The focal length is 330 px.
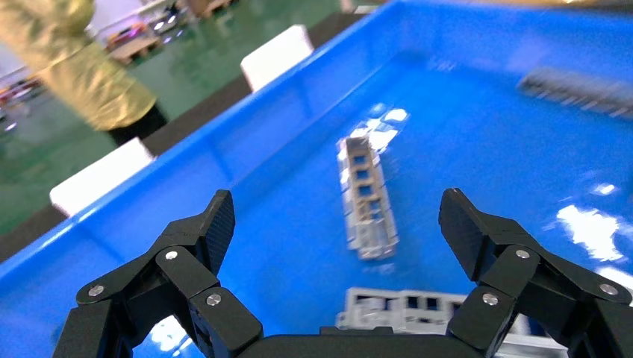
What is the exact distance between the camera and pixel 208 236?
0.124 m

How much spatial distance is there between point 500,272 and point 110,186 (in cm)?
39.7

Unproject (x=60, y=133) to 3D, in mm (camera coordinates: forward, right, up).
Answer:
(3667, -2924, 561)

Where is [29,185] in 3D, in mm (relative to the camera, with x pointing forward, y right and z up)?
(3172, -2837, -23)

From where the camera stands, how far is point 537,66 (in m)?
0.364

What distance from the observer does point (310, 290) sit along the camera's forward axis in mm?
254

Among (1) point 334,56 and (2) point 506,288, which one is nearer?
(2) point 506,288

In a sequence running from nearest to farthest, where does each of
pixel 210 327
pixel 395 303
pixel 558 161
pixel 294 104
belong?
pixel 210 327, pixel 395 303, pixel 558 161, pixel 294 104

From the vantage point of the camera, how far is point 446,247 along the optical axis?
0.834 ft

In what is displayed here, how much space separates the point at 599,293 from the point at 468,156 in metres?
0.238

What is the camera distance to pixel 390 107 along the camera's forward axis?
15.11 inches

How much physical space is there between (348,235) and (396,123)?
0.152 meters

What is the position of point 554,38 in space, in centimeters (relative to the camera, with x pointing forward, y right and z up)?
(34.1, 25.1, 15.4)

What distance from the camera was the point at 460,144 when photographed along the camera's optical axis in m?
0.323

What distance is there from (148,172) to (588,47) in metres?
0.439

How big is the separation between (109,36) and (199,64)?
77.71 inches

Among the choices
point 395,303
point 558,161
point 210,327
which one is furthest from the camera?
point 558,161

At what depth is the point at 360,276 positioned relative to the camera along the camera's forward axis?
0.254 m

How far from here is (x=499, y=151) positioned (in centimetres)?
30.7

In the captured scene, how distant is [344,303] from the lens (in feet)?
0.793

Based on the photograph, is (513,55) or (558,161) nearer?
(558,161)

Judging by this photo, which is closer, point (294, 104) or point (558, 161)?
point (558, 161)

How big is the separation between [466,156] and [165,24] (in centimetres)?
621.9
